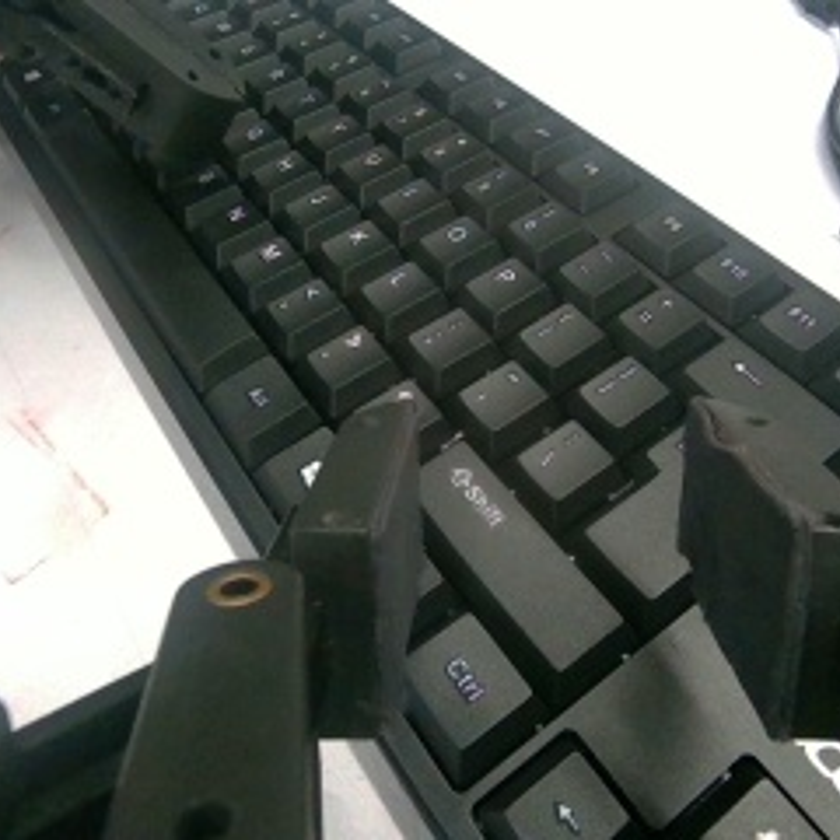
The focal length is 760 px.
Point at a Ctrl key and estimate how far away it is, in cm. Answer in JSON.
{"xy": [474, 708], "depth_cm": 11.6}
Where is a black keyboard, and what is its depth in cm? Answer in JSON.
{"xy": [418, 250], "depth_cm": 17.8}
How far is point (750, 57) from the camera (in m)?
0.261
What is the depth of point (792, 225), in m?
0.208
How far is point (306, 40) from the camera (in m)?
0.236
